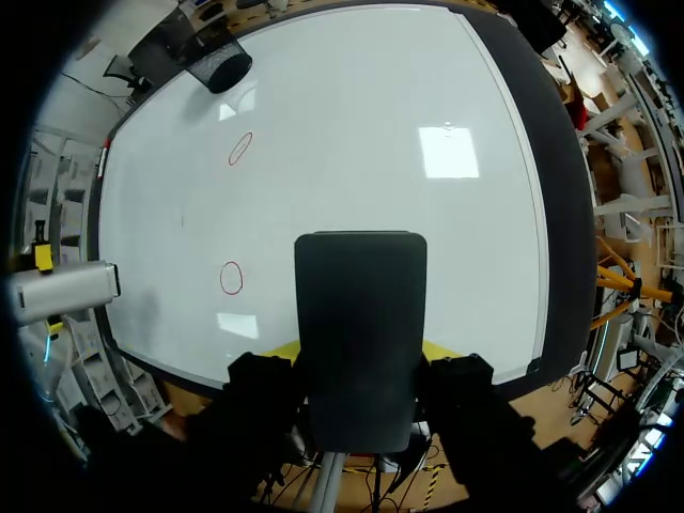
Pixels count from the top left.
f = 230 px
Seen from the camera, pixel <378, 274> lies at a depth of 8.2 cm.
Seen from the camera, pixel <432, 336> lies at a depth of 21.2 cm.
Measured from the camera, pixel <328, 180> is 21.4 cm away.
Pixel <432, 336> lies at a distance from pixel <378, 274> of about 16.6 cm.
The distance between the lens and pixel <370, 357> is 8.4 cm.
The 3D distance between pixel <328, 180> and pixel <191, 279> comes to 21.9 cm.
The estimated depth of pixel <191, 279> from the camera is 23.9 cm.
